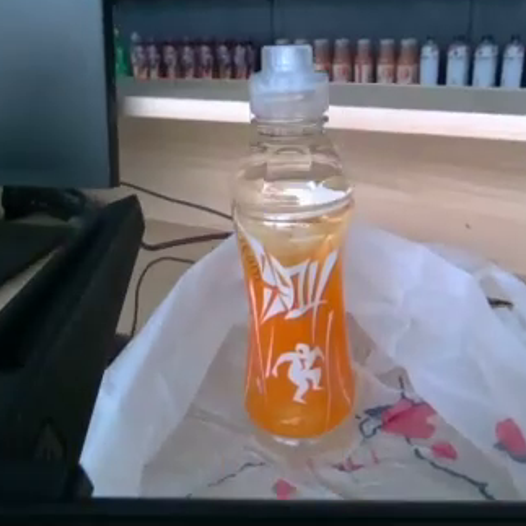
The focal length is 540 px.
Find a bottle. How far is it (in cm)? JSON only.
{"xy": [293, 326], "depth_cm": 29.5}
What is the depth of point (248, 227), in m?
0.278
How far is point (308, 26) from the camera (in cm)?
193.6
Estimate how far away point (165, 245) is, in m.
0.611
